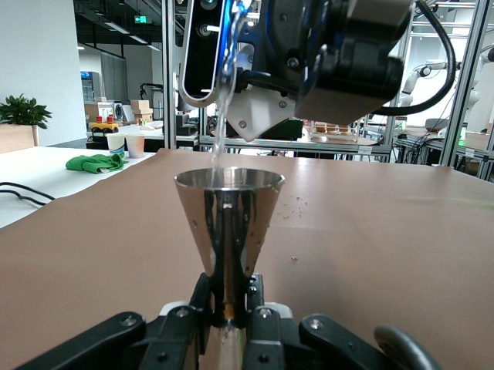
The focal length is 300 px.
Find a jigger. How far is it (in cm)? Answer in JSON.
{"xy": [228, 203], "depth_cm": 11.8}
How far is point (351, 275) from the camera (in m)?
0.40
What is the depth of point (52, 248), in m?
0.43
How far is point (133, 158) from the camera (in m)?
1.16
